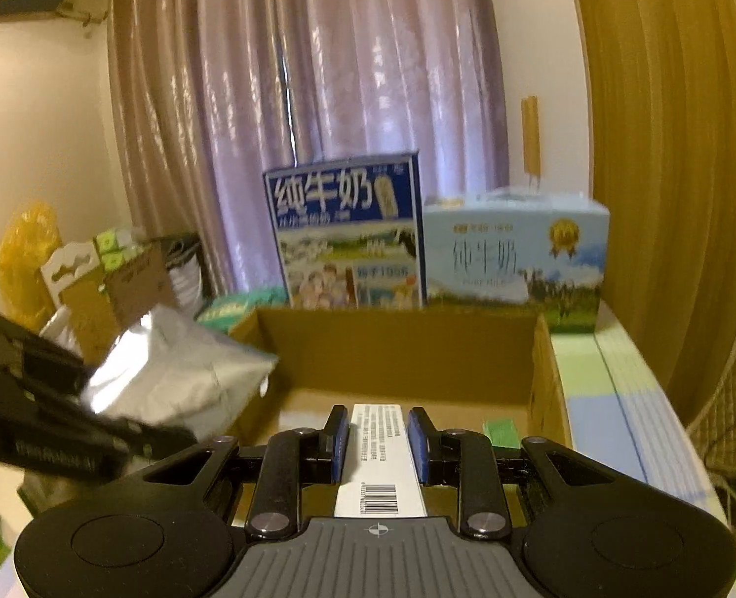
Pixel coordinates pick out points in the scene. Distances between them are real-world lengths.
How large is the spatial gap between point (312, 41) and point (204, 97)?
0.542m

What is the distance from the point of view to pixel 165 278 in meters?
1.334

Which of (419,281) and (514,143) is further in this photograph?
(514,143)

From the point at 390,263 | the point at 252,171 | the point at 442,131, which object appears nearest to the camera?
the point at 390,263

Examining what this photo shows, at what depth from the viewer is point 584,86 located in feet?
1.600

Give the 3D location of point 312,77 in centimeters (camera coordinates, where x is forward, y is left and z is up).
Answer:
(129.0, 22.6, 89.8)

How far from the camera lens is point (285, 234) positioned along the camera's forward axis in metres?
0.549

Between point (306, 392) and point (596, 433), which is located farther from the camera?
point (306, 392)

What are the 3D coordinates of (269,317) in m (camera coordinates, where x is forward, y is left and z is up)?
(0.444, 0.120, -0.022)

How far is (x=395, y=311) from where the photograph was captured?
1.283 ft

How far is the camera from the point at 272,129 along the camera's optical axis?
1382mm

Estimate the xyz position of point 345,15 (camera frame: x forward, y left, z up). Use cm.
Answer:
(116.4, 9.7, 114.4)

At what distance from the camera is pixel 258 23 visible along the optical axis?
118.6 cm

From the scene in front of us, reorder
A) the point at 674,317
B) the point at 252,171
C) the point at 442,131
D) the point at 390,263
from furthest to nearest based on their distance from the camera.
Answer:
the point at 252,171, the point at 442,131, the point at 674,317, the point at 390,263

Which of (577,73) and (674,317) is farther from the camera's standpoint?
(674,317)

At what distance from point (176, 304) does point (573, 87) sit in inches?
60.32

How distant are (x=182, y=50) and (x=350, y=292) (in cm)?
154.4

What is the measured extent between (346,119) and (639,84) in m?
1.119

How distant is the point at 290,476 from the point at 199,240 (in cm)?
170.3

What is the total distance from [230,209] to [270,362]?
59.72 inches

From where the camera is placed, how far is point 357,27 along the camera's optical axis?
1178mm

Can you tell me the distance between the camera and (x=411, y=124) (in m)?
1.299

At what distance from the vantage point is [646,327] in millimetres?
624
